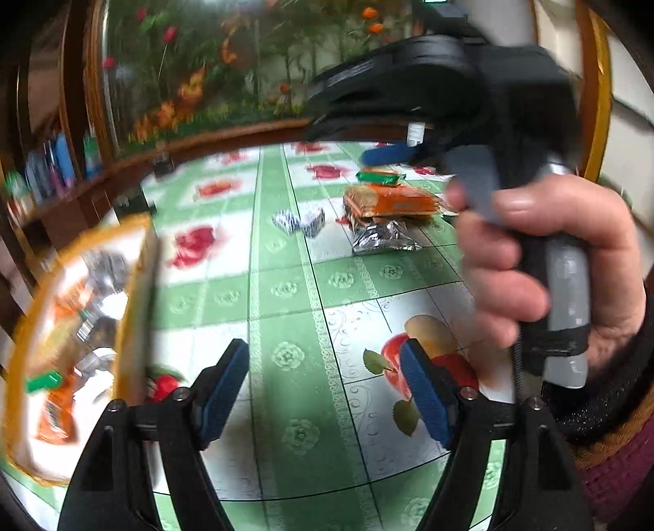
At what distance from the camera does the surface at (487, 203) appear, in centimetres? 8.7 cm
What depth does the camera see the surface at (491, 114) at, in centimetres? 6.0 cm
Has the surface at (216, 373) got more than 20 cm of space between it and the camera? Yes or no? no
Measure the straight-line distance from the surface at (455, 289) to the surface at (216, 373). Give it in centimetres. 21.5 cm
